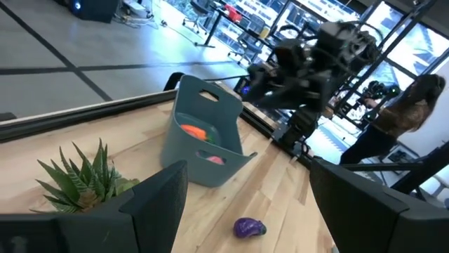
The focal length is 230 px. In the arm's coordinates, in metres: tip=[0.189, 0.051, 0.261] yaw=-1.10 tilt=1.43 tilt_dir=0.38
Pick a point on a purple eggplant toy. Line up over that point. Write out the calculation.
Purple eggplant toy: at (248, 227)
Where the gripper would land: below the picture
Offset right in the picture ≈ 0.182 m
Offset up in the picture ≈ 0.191 m
Picture right, in the arm's axes = (cos(yaw), sin(yaw)) = (cos(-1.10), sin(-1.10)) = (0.454, -0.891)
Picture up, in the arm's axes = (-sin(yaw), cos(yaw)) = (0.891, 0.454)
Move = offset right × picture right + offset up × picture up = 0.182 × (0.454, -0.891) + 0.191 × (0.891, 0.454) = (0.253, -0.075) m
Goal = tip + move = (0.189, 0.051) + (0.253, -0.075) = (0.442, -0.024) m
Length of the move = √(0.253² + (-0.075)²) = 0.264 m
Lined up before the move (within 0.02 m)? 0.264 ≥ 0.02, so no
